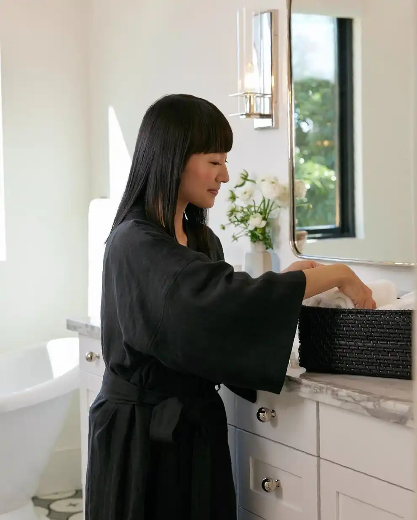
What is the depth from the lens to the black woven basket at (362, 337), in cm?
138.8
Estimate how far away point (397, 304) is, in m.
1.44
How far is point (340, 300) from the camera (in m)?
1.50
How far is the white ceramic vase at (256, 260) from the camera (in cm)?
212.5
